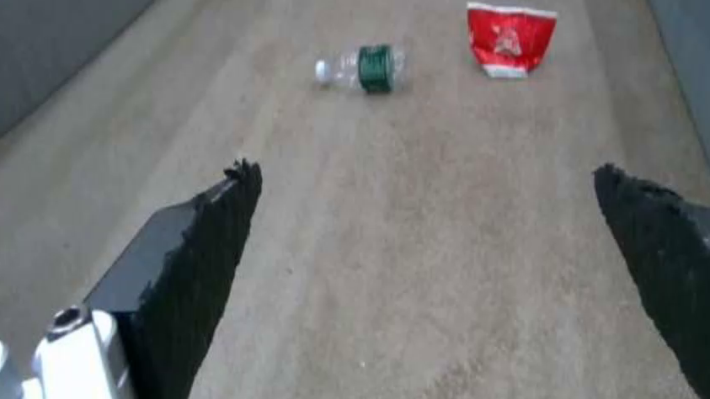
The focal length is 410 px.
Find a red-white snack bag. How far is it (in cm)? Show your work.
Location: (509, 36)
Edge pixels: (469, 38), (546, 46)
Apparent size = √((546 − 469)² + (46 − 38)²) = 77 px
True size ≈ 14.0 cm
Depth = focal length × true size / apparent size = 410 × 14.0 / 77 = 74.5 cm
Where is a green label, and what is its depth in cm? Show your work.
Location: (374, 57)
Edge pixels: (358, 69), (392, 69)
Apparent size = 392 − 358 = 34 px
True size ≈ 6.1 cm
Depth = focal length × true size / apparent size = 410 × 6.1 / 34 = 73.6 cm
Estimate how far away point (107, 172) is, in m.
0.711
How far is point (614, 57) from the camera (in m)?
0.783
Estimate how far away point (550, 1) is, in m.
0.925
